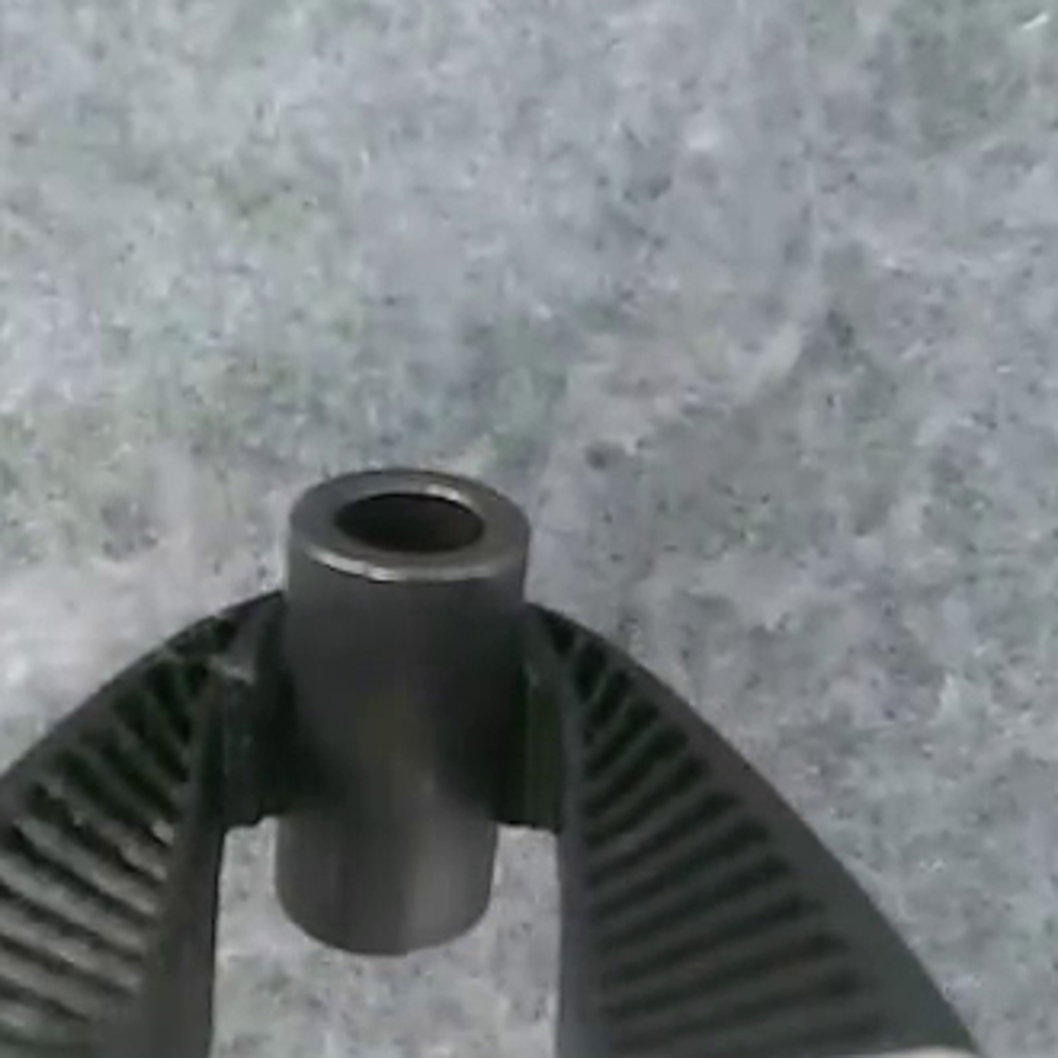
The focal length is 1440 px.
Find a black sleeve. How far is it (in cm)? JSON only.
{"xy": [402, 700], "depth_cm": 11.3}
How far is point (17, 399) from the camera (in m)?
0.14
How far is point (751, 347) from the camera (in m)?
0.15
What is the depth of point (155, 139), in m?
0.14
